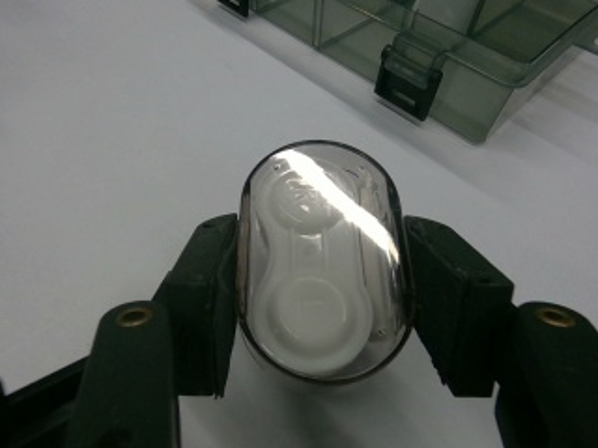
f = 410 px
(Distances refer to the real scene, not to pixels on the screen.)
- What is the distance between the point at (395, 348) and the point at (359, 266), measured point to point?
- Approximately 1.7 cm.
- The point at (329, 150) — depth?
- The point at (329, 150) sits about 9.2 cm away.
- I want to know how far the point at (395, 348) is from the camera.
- It's about 7.7 cm away.
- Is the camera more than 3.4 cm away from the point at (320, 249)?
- Yep.
